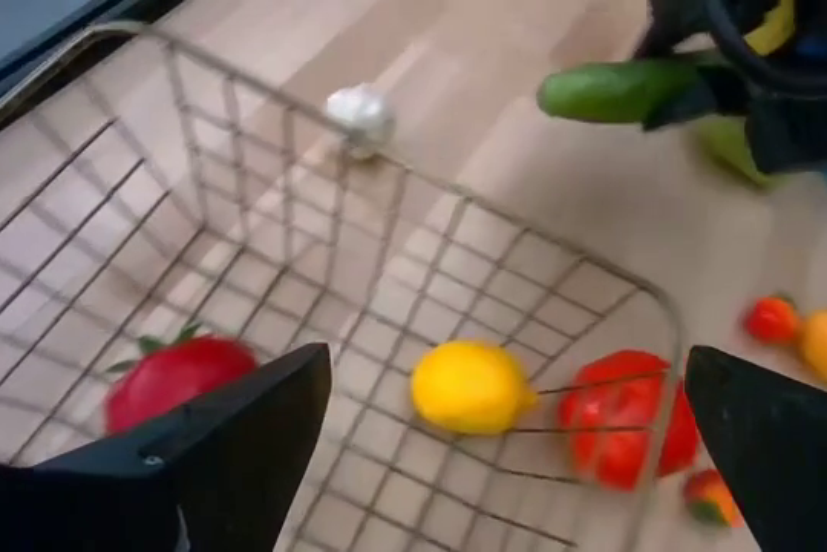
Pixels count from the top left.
Up or down, and how much, to bring the fingers in line with the green fruit near (601, 92) in the wrist camera picture (cm)? No need to be exact.
=> up 6
hmm, the red tomato near (192, 367)... left of my hand or right?
=> left
Give the depth of the red tomato near (192, 367) relative to the camera. Answer in cm. No need to be exact. Just the number.
=> 22
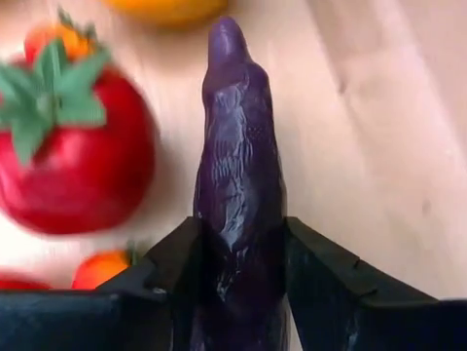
Give the depth of the dark purple eggplant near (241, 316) relative to the camera. Answer in cm. No need to be exact. Just the number.
=> 9
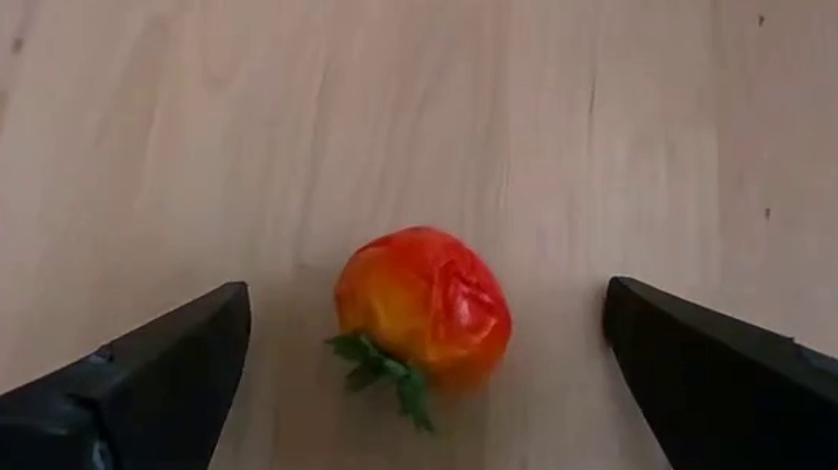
Give the depth of the small red tomato relative to the camera. Answer in cm. No need to be exact. Just the number.
=> 9
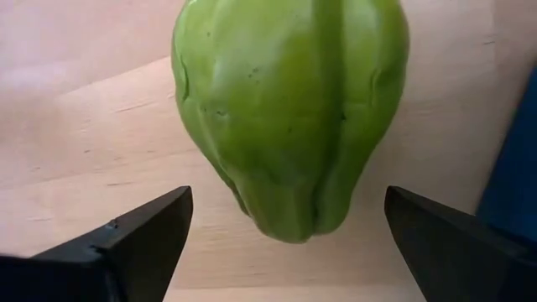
Give the depth of the glossy green pepper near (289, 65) relative to the camera. Answer in cm. No need to be exact. Just the number.
=> 6
